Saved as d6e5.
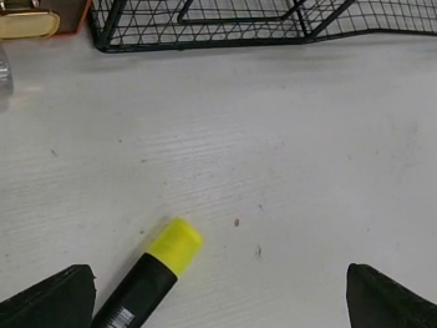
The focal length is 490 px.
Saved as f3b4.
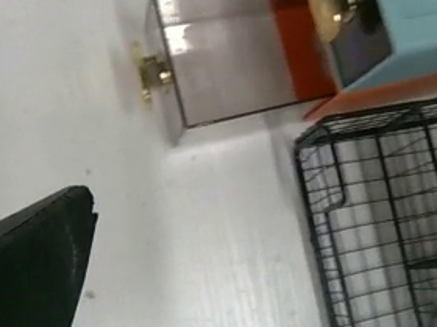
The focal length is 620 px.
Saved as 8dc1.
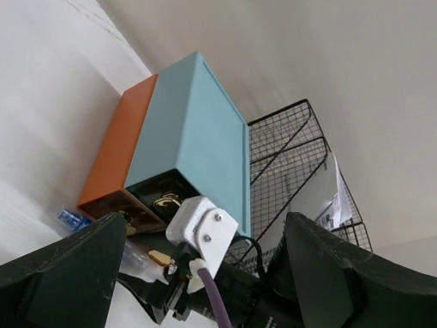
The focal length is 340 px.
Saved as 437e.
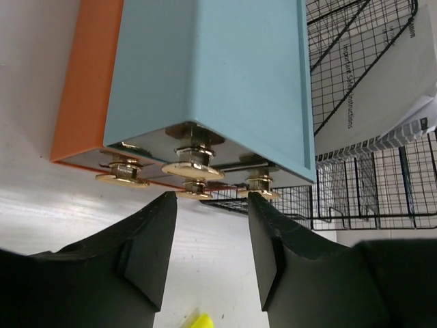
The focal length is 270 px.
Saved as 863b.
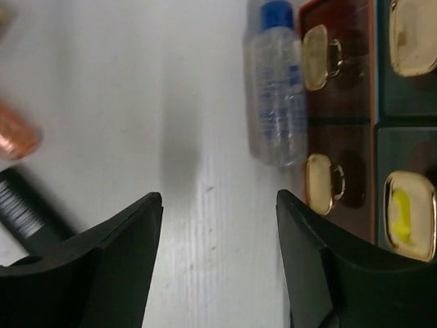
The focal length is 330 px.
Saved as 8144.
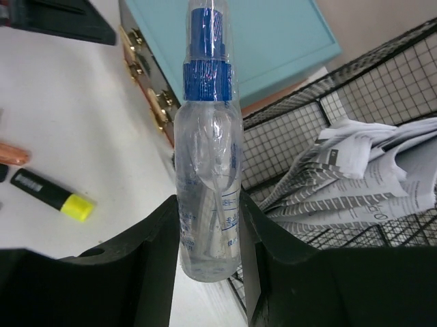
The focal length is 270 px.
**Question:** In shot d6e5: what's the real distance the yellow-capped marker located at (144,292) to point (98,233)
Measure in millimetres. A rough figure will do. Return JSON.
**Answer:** {"value_mm": 47}

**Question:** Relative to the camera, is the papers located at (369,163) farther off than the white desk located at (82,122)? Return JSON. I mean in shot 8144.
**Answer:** {"value": false}

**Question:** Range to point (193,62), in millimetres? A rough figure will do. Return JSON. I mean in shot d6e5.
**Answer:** {"value_mm": 377}

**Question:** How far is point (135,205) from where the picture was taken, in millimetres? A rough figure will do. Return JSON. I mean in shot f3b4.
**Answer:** {"value_mm": 377}

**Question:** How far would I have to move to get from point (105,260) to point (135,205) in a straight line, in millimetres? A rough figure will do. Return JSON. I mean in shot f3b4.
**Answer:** {"value_mm": 36}

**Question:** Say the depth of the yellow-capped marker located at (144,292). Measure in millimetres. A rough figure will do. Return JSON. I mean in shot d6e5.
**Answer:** {"value_mm": 288}

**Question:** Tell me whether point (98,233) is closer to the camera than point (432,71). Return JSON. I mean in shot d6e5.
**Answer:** {"value": true}

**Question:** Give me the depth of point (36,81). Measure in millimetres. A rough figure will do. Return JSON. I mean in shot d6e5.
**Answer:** {"value_mm": 318}

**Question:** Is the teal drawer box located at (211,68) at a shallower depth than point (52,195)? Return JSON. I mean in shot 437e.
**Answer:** {"value": true}

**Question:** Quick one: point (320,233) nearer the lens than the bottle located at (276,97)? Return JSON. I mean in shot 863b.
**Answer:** {"value": true}

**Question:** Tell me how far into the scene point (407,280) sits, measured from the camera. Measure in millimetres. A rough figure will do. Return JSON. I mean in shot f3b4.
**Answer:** {"value_mm": 391}

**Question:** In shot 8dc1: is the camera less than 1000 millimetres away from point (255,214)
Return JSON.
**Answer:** {"value": true}

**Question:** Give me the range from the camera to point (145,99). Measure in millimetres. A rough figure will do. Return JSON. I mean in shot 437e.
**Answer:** {"value_mm": 135}

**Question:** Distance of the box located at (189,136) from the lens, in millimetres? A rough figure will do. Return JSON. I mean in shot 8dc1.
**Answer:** {"value_mm": 372}

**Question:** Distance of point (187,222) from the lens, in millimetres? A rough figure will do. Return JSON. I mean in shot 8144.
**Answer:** {"value_mm": 130}

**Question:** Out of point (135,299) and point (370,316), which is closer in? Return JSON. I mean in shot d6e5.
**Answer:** {"value": "point (370,316)"}

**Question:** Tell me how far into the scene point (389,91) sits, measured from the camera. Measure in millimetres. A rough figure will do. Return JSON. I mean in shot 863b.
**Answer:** {"value_mm": 158}

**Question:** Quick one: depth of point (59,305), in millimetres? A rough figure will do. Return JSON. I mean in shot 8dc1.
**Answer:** {"value_mm": 86}

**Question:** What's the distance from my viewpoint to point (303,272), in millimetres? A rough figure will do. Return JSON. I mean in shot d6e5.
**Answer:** {"value_mm": 358}

